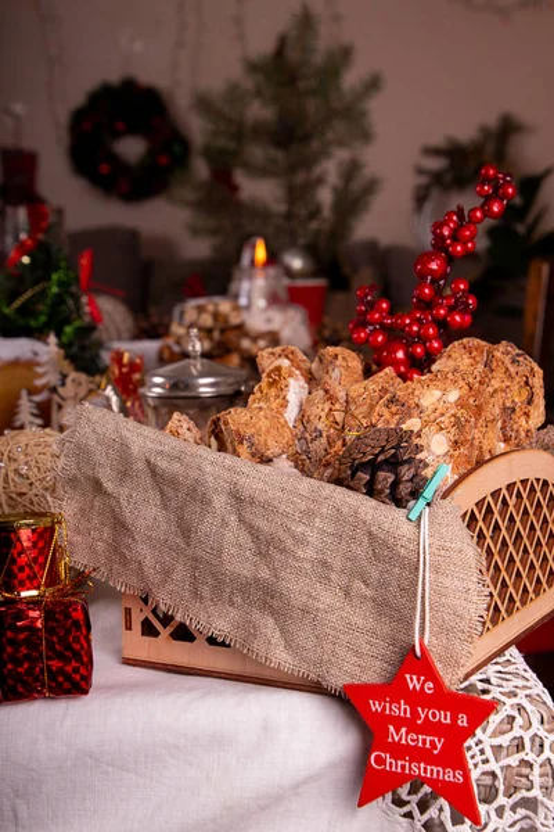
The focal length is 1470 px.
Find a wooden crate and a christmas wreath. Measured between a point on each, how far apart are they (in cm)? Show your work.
Wooden crate: at (191, 649), depth ≈ 88.1 cm
Christmas wreath: at (118, 124), depth ≈ 438.9 cm
Gap in the image plane ≈ 109.7 cm
Depth gap = 438.9 − 88.1 = 350.8 cm
Total distance = √(gap in the image plane² + depth gap²) = √(109.7² + 350.8²) = 367.6 cm
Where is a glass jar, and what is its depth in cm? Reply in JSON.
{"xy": [191, 390], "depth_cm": 109.4}
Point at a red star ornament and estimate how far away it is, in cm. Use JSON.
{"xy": [420, 734], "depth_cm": 79.3}
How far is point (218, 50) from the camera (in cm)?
439.8
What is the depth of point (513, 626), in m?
0.870
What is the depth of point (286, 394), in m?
0.948
